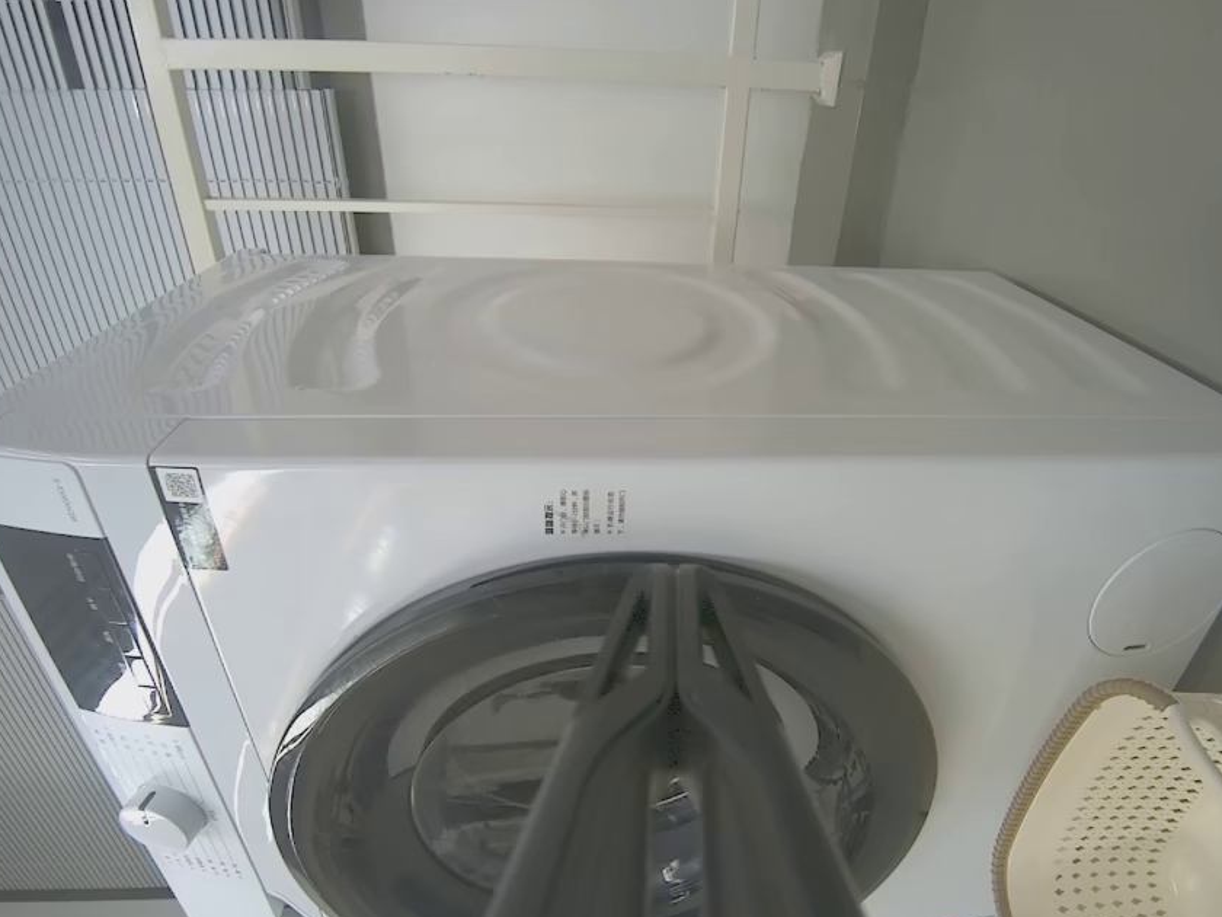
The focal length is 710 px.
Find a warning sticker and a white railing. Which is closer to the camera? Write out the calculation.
Warning sticker: at (588, 513), depth ~ 41.0 cm
White railing: at (173, 54), depth ~ 101.0 cm
Depths: 41.0 < 101.0
Closer: warning sticker
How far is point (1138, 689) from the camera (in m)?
0.468
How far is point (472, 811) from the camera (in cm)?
56.3
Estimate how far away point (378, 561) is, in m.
0.417
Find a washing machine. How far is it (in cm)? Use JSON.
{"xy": [323, 502], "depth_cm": 39.6}
